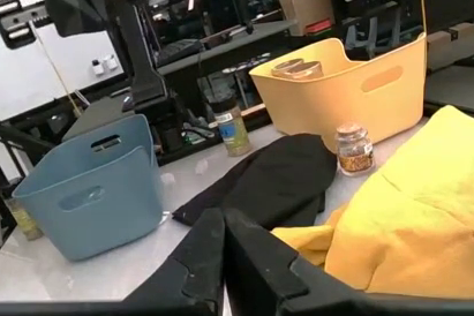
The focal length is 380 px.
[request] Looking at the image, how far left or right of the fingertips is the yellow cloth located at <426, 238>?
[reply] 156 mm right, approximately.
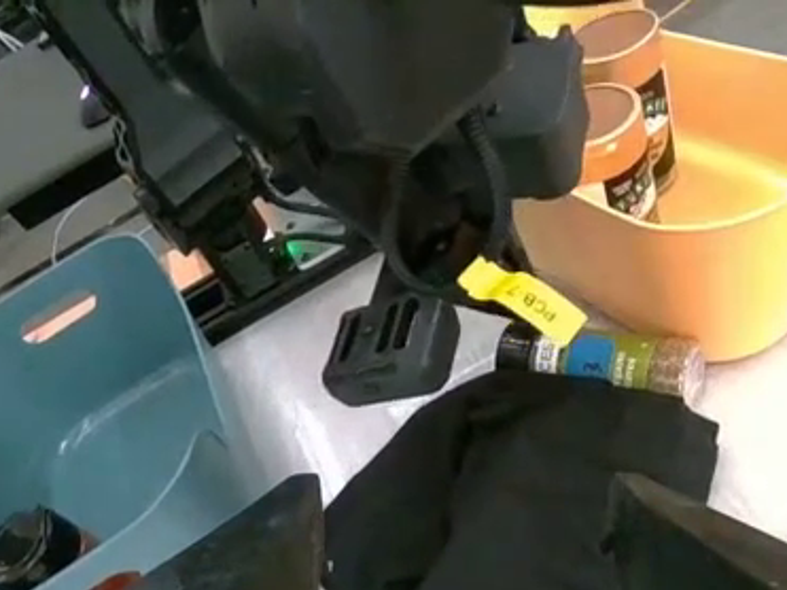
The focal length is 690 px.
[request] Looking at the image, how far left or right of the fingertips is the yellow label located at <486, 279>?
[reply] 20 mm right, approximately.
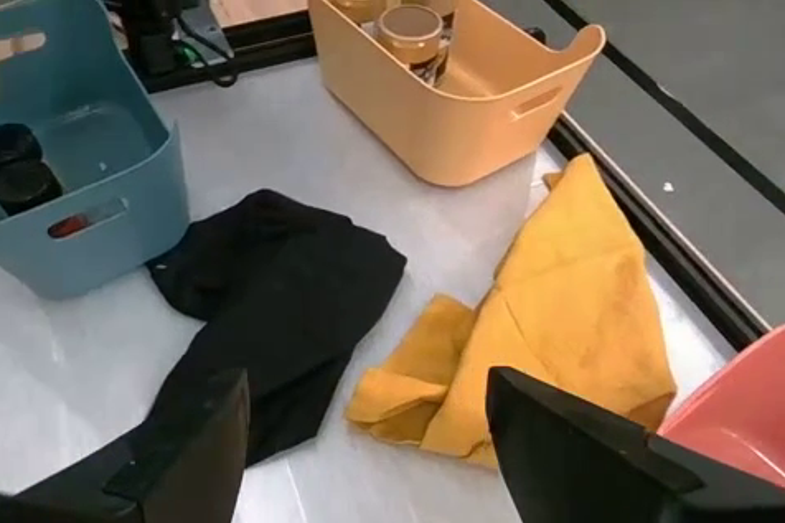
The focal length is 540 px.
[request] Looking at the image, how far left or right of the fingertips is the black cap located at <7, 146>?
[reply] 256 mm left, approximately.
